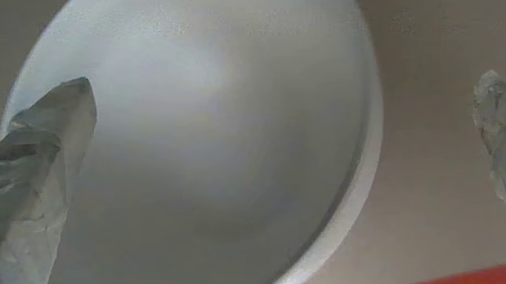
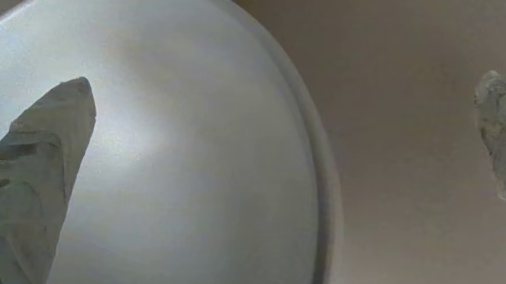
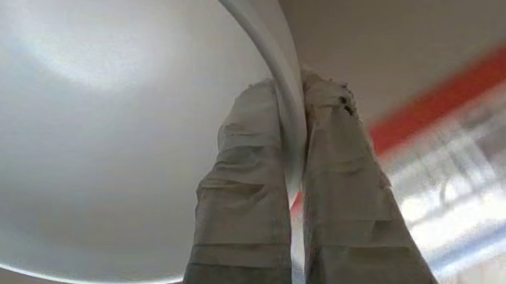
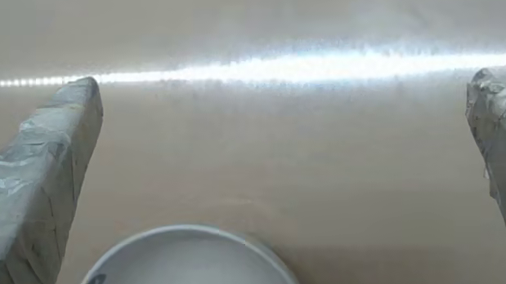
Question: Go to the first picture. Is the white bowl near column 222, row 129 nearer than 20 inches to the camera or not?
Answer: yes

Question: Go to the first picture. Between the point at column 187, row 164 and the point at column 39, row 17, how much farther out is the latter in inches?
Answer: about 3.4 inches

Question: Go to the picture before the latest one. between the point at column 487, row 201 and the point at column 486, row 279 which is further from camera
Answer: the point at column 486, row 279

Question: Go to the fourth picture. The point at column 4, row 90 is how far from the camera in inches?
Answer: about 12.0 inches

